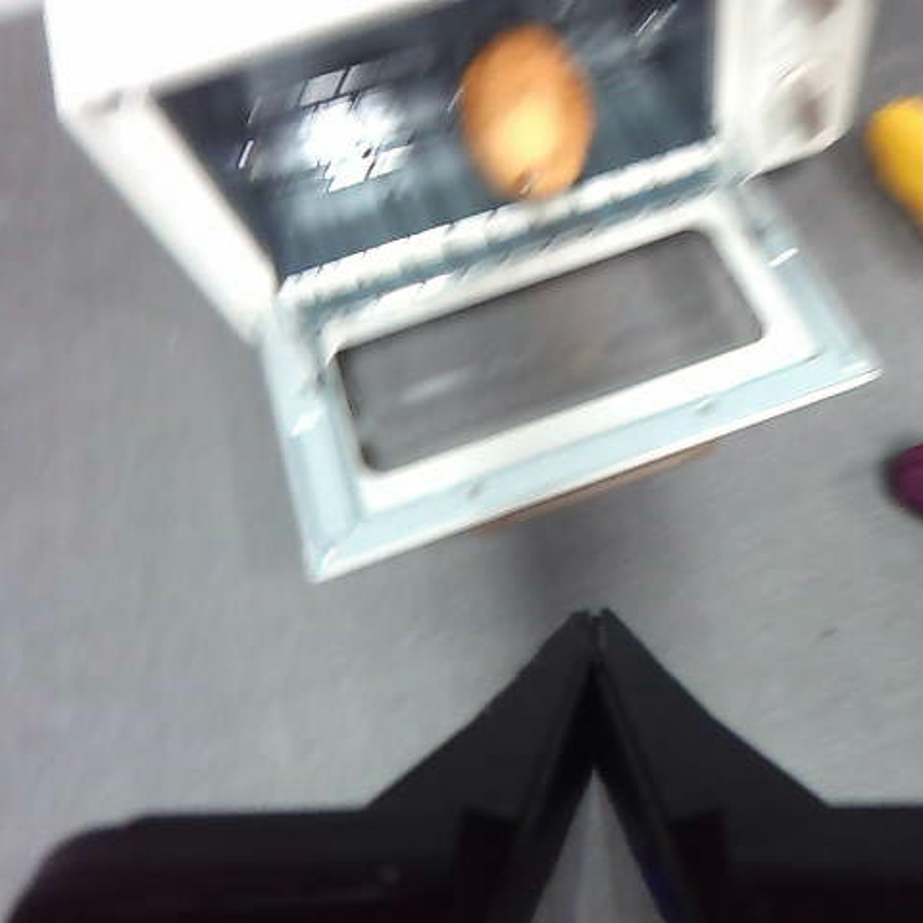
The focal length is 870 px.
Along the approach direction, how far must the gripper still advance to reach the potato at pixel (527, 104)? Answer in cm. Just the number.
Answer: 34.2
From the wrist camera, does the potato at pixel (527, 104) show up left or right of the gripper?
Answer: left
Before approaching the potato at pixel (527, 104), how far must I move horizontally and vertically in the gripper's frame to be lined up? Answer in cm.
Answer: 3.1 to the left, 8.5 up
